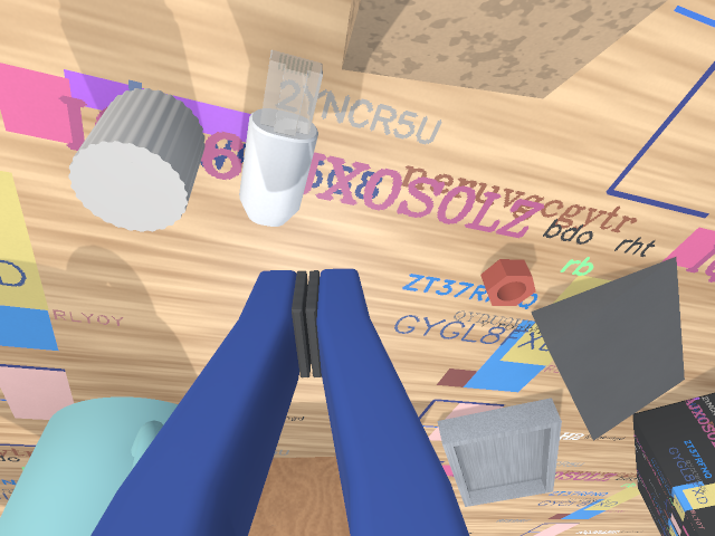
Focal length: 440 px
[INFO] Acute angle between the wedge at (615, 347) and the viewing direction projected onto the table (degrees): 26°
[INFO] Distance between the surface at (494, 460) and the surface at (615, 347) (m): 0.131 metres
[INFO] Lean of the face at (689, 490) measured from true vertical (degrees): 0°
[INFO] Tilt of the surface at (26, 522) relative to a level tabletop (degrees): 88°
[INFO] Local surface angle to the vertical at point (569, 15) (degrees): 51°
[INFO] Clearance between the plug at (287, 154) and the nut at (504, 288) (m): 0.074 metres
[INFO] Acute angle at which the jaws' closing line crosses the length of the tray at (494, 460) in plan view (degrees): 75°
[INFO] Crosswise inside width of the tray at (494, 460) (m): 0.052 metres
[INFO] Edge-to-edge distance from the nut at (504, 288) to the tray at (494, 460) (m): 0.101 metres
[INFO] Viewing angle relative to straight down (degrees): 46°
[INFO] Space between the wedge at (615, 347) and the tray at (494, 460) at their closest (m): 0.010 metres
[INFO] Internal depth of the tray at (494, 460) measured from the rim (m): 0.008 metres
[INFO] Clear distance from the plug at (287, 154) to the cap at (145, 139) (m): 0.010 metres
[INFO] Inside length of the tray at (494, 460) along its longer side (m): 0.108 metres
